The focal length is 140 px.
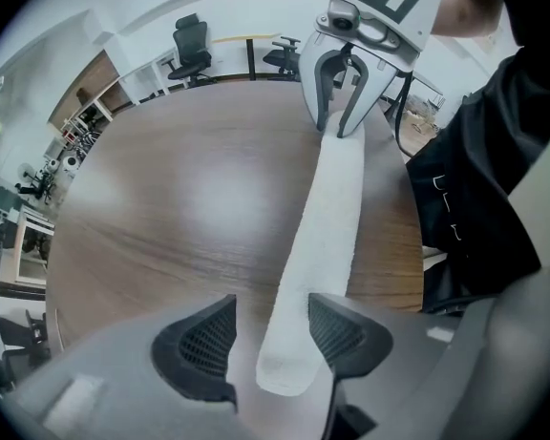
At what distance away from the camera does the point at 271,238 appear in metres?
0.142

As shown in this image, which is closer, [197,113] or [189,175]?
[189,175]

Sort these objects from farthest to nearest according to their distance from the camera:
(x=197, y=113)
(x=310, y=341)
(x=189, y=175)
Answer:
1. (x=197, y=113)
2. (x=189, y=175)
3. (x=310, y=341)

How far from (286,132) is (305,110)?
0.074m

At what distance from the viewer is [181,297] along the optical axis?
122 mm

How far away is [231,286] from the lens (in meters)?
0.127

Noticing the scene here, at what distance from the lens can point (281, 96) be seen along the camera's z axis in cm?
23.1

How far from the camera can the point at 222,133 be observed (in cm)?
19.5

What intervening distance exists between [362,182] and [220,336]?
7.77 inches

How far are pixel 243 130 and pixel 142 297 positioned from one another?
26.1 centimetres

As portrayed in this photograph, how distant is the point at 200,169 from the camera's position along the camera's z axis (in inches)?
6.79

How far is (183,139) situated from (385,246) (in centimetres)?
31.9

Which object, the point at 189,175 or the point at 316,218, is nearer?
the point at 316,218

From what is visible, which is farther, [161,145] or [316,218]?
[161,145]

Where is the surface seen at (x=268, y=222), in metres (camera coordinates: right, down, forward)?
(-0.006, 0.003, 0.148)

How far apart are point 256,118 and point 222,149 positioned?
8.0 cm

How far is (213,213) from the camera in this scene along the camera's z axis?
0.152 m

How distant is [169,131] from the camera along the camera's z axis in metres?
0.206

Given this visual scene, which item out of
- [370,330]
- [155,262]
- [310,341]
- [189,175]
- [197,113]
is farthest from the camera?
[197,113]

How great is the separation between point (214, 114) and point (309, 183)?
21.6 cm

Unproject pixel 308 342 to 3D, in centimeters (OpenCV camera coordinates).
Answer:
(2.8, 9.8, 9.3)

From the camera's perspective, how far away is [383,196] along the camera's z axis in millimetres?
158

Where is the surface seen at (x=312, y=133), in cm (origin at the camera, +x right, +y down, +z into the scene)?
(5.6, -12.8, 19.2)
